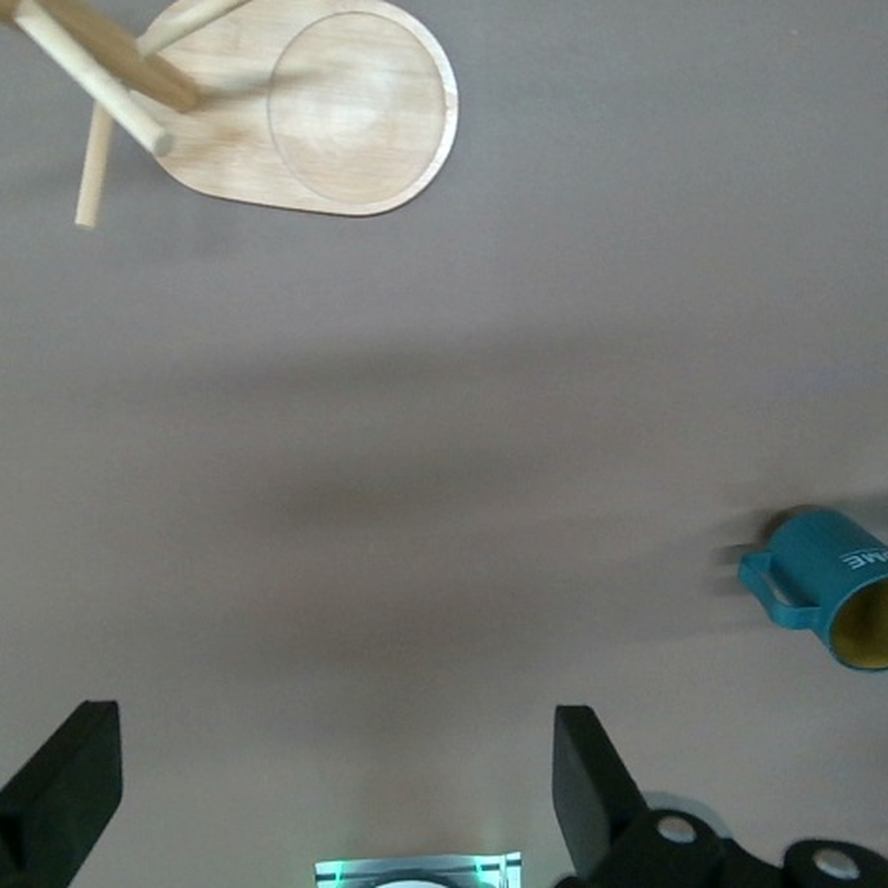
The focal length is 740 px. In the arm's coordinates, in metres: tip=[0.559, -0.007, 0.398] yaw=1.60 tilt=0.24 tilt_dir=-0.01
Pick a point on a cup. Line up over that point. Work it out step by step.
Cup: pixel (826, 579)
Where the gripper would land: (377, 350)
Gap right in the image ≈ 0.293 m
Gap up in the image ≈ -0.133 m
Image right, in the arm's axes = (cos(yaw), sin(yaw)) = (cos(1.60), sin(1.60)) = (-0.029, 1.000)
Image up, in the arm's axes = (-sin(yaw), cos(yaw)) = (-1.000, -0.029)
Move = gap right × image right + gap up × image up = 0.293 × (-0.029, 1.000) + (-0.133) × (-1.000, -0.029) = (0.125, 0.297) m
New position = tip + move = (0.559, -0.007) + (0.125, 0.297) = (0.684, 0.290) m
Length of the move = √(0.125² + 0.297²) = 0.322 m
Lined up before the move (within 0.02 m)? 0.322 ≥ 0.02, so no
